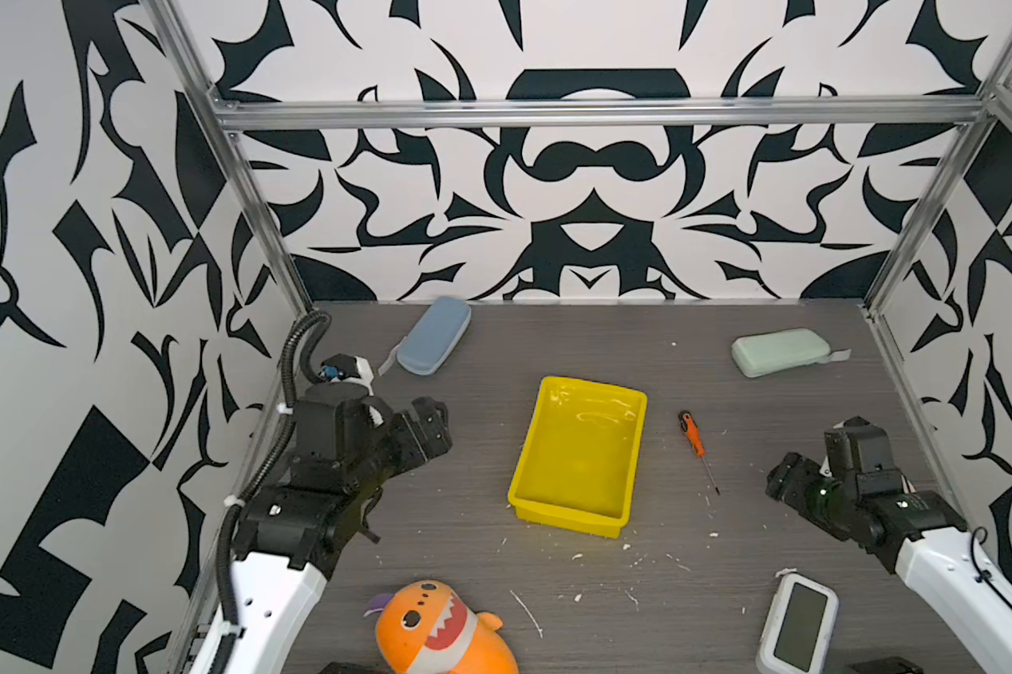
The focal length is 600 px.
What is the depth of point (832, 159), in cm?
104.3
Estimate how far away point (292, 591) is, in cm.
46.1
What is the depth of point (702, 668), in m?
0.804
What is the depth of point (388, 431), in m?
0.660
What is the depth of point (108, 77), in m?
0.756
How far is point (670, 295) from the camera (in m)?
1.274
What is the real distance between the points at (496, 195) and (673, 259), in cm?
37.0
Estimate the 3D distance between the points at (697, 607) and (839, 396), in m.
0.507
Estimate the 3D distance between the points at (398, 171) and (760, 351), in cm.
72.2
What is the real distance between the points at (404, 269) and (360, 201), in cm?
16.3
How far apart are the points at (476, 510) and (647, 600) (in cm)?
29.0
